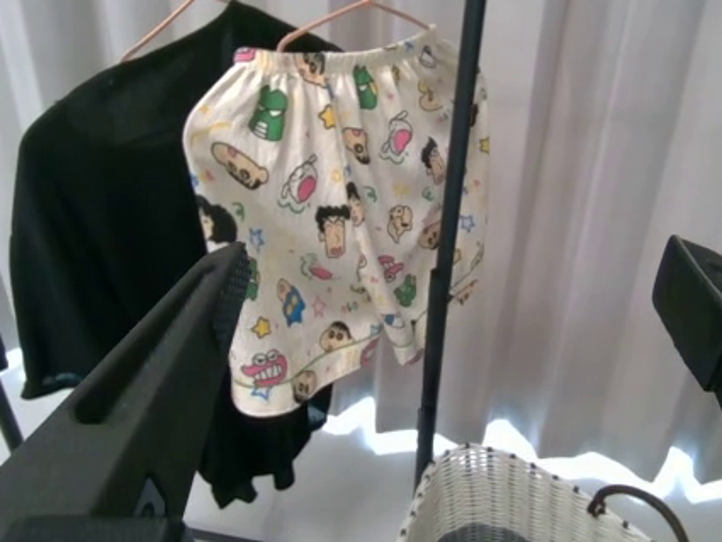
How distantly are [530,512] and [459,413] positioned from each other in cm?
53.8

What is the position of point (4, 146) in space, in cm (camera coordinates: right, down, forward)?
(-80.1, -28.1, 131.1)

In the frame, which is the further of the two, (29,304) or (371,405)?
(371,405)

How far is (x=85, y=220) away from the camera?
592 millimetres

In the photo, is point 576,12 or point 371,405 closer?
point 576,12

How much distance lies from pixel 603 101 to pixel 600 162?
11.2 cm

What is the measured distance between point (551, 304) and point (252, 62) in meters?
0.876

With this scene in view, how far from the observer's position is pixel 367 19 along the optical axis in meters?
0.991

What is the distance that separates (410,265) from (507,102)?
0.450 m

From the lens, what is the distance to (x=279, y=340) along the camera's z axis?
2.116ft

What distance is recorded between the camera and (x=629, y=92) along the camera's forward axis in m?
0.909

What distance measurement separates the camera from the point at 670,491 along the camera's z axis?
1.264 metres

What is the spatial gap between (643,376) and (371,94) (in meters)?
0.962

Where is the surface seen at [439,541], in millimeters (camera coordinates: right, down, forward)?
(122, 418, 840)

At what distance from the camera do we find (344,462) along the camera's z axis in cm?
132.2

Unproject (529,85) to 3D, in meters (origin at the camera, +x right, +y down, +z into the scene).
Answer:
(0.298, -0.326, 0.942)

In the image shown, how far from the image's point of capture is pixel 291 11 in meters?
1.014

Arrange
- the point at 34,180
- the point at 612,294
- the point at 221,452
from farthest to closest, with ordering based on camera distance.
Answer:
the point at 612,294 → the point at 221,452 → the point at 34,180

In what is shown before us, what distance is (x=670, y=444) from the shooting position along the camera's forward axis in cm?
124.7

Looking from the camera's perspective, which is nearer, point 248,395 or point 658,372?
point 248,395

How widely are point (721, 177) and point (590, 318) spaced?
38.3cm

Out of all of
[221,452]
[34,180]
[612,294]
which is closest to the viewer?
[34,180]

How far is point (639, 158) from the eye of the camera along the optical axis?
37.78 inches
